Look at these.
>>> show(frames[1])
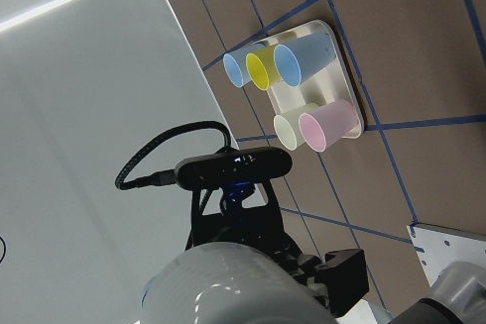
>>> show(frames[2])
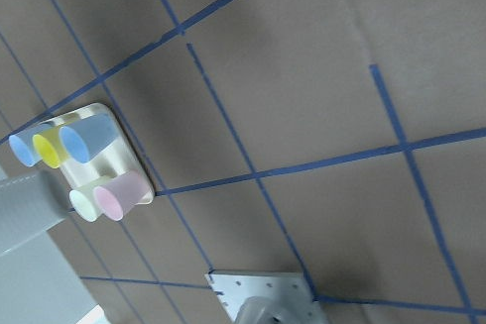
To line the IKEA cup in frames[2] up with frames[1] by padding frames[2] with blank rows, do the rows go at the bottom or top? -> bottom
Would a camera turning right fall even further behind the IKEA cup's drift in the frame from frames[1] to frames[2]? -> yes
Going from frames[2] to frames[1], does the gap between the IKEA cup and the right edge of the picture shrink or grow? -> shrink
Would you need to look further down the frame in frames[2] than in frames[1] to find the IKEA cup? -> yes
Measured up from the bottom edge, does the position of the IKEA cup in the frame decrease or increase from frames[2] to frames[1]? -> increase
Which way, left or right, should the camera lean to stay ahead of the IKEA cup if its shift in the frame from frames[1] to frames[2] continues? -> left
